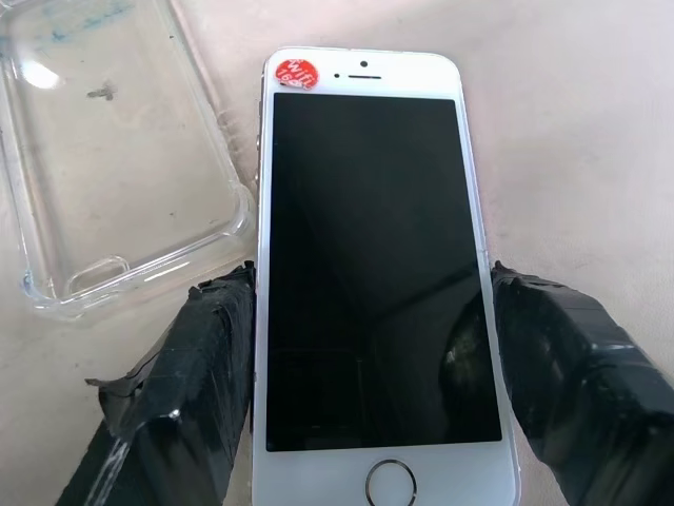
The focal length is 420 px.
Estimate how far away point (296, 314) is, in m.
0.09
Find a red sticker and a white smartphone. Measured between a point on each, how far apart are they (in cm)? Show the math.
Red sticker: pixel (293, 73), depth ~ 11.8 cm
White smartphone: pixel (352, 361), depth ~ 9.1 cm
Offset across the image ~ 7.6 cm
Depth offset = 11.8 - 9.1 = 2.7 cm
Total distance = sqrt(offset across the image**2 + depth offset**2) = sqrt(7.6**2 + 2.7**2) = 8.1 cm
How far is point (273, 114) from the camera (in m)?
0.11
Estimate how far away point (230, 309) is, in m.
0.08
